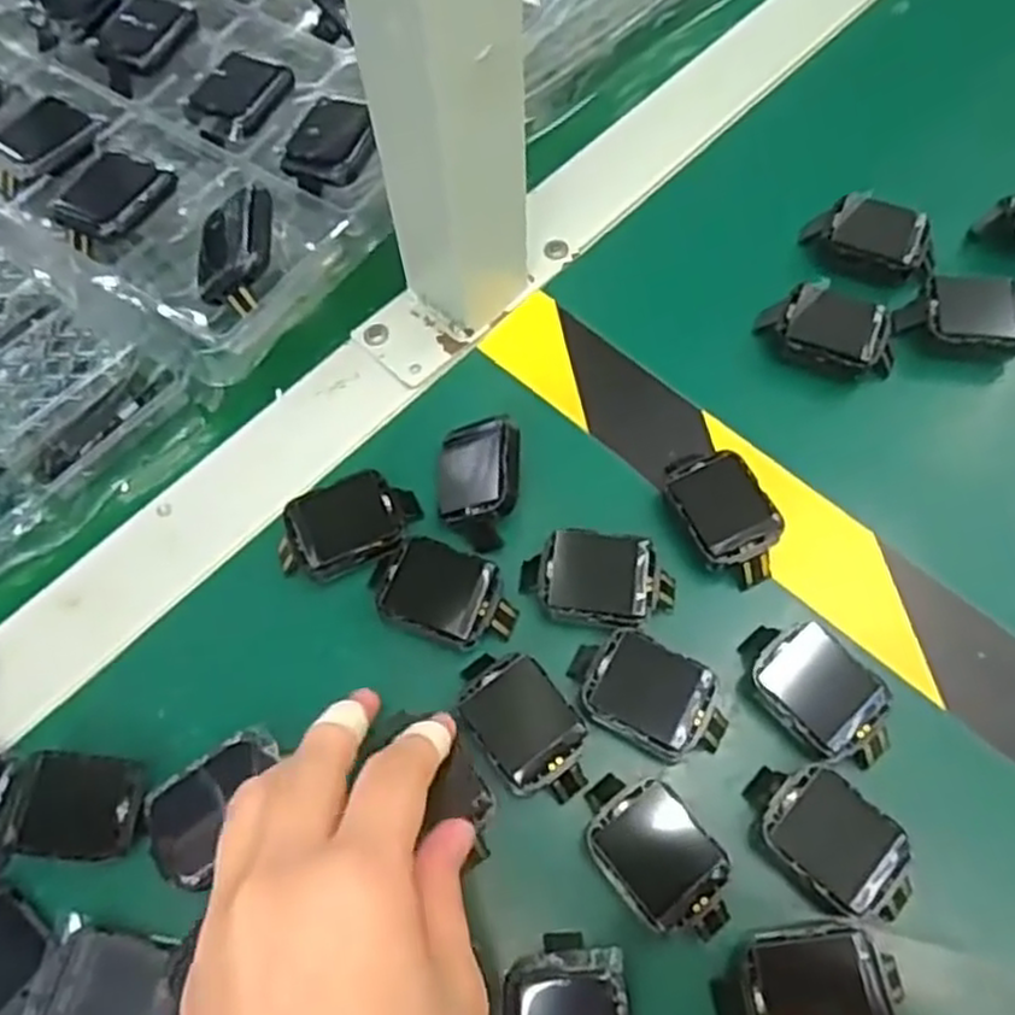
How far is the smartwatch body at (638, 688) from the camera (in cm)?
28.9
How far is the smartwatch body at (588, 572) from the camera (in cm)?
30.6
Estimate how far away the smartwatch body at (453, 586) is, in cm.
30.5
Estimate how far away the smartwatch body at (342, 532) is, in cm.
31.5
